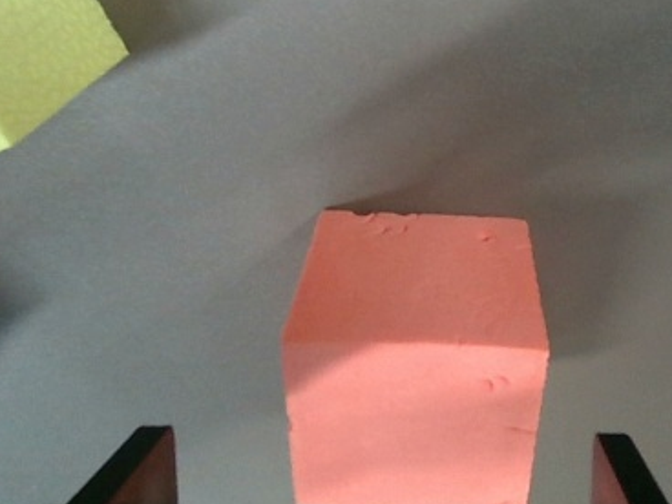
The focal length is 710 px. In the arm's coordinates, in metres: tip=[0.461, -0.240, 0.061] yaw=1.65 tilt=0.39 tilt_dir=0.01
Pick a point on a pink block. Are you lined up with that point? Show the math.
Pink block: at (413, 340)
Spot straight below the gripper: (388, 432)
Error right in the picture ≈ 0.007 m
Error up in the picture ≈ 0.028 m
Picture right, in the arm's axes = (cos(yaw), sin(yaw)) = (cos(1.65), sin(1.65)) = (-0.079, 0.997)
Picture up, in the arm's axes = (-sin(yaw), cos(yaw)) = (-0.997, -0.079)
Move = error right * picture right + error up * picture up = 0.007 * (-0.079, 0.997) + 0.028 * (-0.997, -0.079) = (-0.028, 0.005) m
New position = tip + move = (0.461, -0.240) + (-0.028, 0.005) = (0.433, -0.235) m
Distance to move = sqrt((-0.028)^2 + 0.005^2) = 0.028 m
Lined up (within 0.02 m)? 0.028 >= 0.02, so no
